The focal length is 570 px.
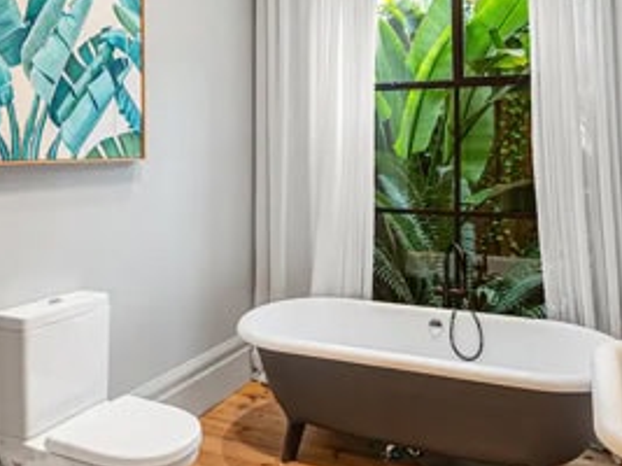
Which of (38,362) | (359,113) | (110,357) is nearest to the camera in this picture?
(38,362)

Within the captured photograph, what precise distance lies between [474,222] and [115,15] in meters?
2.12

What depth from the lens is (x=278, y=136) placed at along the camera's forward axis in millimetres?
3244

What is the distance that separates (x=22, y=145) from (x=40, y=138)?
0.08m

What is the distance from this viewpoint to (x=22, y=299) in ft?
6.84

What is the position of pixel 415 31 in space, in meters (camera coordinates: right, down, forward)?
(0.64, -1.22, 3.28)

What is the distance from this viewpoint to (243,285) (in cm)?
340

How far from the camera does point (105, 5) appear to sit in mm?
2266

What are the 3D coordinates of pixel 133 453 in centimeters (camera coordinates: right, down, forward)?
(-53, 66, 185)

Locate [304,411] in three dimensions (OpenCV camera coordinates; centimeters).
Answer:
(-2, 76, 257)

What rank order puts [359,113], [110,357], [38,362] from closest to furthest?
1. [38,362]
2. [110,357]
3. [359,113]

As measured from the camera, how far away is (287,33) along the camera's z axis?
3132 millimetres

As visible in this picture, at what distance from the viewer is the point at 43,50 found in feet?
6.65

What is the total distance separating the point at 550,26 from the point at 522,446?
1831 mm

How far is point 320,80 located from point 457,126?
32.2 inches

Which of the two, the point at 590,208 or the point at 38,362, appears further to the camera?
the point at 590,208

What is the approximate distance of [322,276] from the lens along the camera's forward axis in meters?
3.14

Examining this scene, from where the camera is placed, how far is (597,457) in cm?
257

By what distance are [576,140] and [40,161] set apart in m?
2.24

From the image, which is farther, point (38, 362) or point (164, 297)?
point (164, 297)

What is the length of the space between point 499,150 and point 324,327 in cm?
137

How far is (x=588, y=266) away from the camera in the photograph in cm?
257
